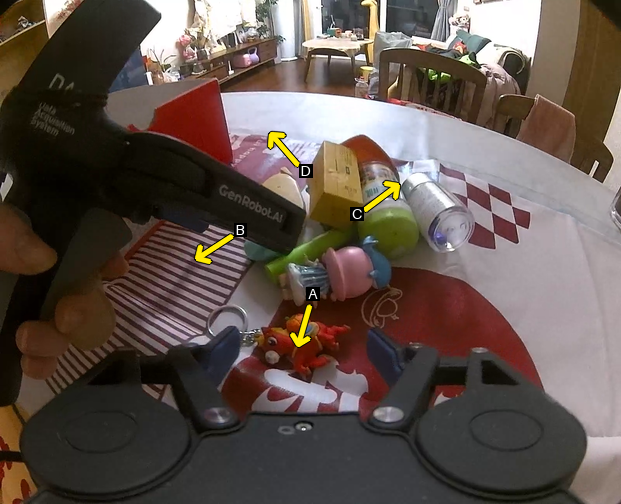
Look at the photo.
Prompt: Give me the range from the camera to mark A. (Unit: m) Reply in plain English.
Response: Mark A sits about 0.165 meters away.

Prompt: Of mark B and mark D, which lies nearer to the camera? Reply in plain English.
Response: Mark B sits closer.

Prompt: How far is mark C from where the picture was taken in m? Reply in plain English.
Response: Maybe 0.219 meters.

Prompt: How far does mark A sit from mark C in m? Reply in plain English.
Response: That's roughly 0.145 meters.

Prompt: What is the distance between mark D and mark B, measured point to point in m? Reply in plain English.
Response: Best guess: 0.230 meters.

